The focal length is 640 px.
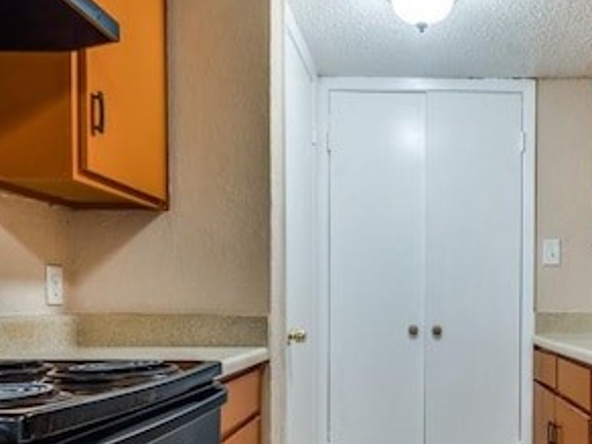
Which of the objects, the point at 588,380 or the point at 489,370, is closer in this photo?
the point at 588,380

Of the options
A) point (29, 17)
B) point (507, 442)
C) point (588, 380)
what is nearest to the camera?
point (29, 17)

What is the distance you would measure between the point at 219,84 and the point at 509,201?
1.43 m

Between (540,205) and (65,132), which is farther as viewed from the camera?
(540,205)

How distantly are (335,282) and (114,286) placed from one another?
3.58ft

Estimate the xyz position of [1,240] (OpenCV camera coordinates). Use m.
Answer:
(-0.77, 0.06, 1.88)

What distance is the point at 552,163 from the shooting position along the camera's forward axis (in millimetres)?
2851

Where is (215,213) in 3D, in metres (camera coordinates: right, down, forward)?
(-0.24, -0.02, 2.14)

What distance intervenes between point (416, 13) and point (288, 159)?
2.23ft

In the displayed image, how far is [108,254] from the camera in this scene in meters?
2.19

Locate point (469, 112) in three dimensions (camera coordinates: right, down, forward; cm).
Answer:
(81, -50, 295)

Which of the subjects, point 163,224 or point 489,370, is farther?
point 489,370

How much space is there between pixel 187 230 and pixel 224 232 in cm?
12

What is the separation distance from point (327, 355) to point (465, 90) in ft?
4.53

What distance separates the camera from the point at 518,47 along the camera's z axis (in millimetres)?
2565

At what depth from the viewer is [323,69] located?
300 centimetres

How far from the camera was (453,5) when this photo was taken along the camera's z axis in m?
2.21

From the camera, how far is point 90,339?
84.9 inches

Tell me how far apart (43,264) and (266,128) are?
2.58ft

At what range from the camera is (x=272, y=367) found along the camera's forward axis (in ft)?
6.78

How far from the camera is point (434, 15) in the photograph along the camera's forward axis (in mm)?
2071

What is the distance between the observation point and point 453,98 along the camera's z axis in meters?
2.97

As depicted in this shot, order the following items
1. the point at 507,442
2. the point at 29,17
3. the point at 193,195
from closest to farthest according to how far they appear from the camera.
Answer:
1. the point at 29,17
2. the point at 193,195
3. the point at 507,442
